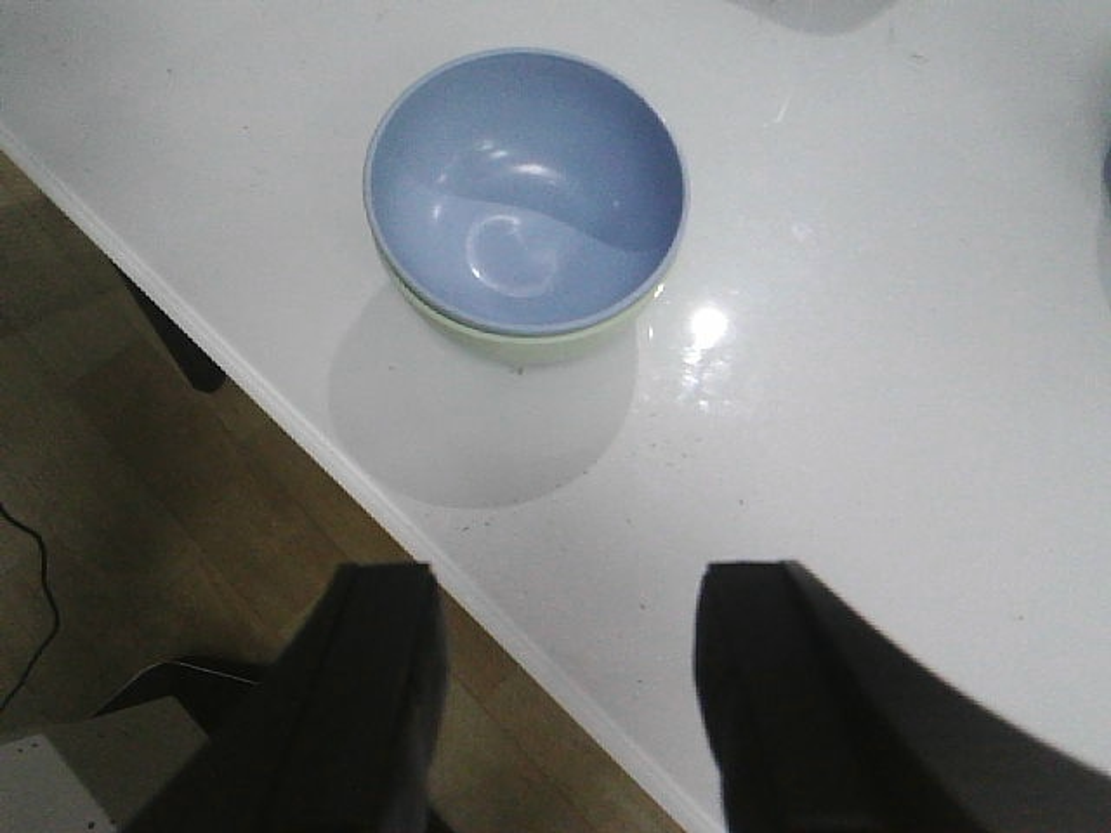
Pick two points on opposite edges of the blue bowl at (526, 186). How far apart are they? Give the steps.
Real span ≈ 13.4 cm
Opposite edges: (365, 192), (684, 192)
Span in pixels = 684 - 365 = 319 px
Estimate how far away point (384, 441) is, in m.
0.38
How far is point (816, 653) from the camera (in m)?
0.09
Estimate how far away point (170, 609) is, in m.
1.10
